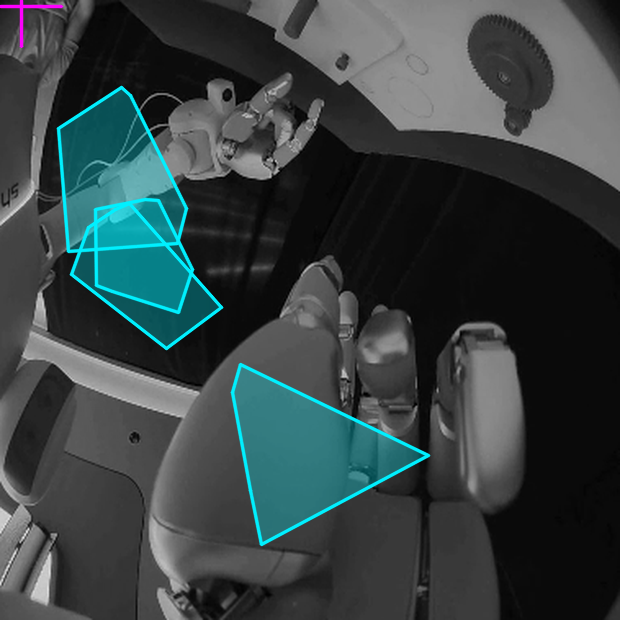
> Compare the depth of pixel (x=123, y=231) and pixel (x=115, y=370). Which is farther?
Pixel (x=115, y=370)
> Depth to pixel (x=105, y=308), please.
935 millimetres
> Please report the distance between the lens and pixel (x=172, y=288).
997 millimetres
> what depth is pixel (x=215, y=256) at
978 millimetres
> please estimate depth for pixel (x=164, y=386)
1154 millimetres
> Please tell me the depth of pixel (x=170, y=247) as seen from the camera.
910 millimetres
